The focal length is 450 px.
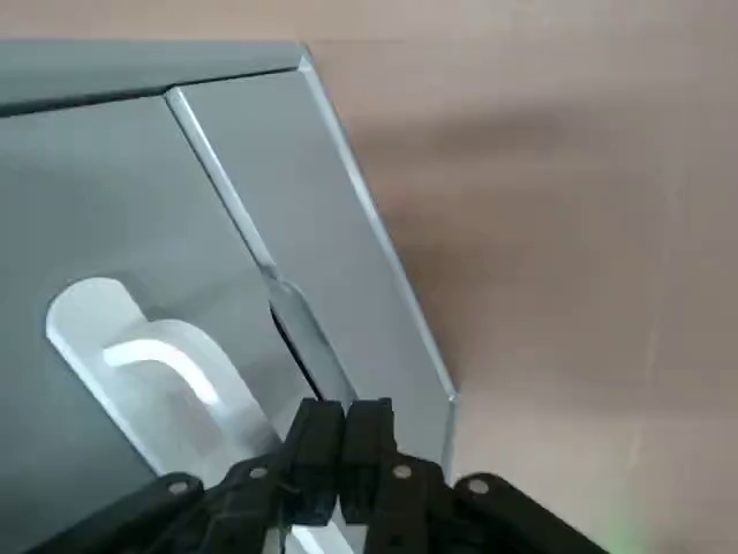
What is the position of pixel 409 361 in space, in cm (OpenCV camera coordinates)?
(3.0, 6.5, 36.4)

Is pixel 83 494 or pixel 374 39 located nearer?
pixel 83 494

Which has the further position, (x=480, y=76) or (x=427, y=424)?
(x=427, y=424)

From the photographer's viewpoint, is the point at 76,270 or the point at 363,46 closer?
the point at 76,270

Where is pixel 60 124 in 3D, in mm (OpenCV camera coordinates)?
(-105, -53, 148)

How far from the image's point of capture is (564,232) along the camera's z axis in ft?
1.131

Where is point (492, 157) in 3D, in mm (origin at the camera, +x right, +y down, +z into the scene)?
(90, -93, 333)

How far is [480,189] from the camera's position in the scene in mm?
346

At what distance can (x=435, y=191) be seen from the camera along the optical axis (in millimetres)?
356

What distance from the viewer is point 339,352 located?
271mm

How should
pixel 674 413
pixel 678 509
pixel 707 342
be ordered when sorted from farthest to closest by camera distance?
pixel 678 509 > pixel 674 413 > pixel 707 342

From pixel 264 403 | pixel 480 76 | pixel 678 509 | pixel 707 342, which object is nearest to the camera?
pixel 264 403

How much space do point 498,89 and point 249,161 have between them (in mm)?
184

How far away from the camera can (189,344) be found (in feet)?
0.450

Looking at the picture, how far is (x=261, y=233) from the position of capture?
0.230 meters

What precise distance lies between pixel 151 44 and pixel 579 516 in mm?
560

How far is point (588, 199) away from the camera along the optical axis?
32.9cm

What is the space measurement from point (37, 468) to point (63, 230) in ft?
0.230

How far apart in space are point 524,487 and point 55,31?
0.622 meters

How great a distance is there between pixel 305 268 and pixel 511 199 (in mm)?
178

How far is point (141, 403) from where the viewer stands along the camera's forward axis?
14.4 centimetres

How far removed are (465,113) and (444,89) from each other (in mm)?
23

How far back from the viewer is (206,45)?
0.729 feet
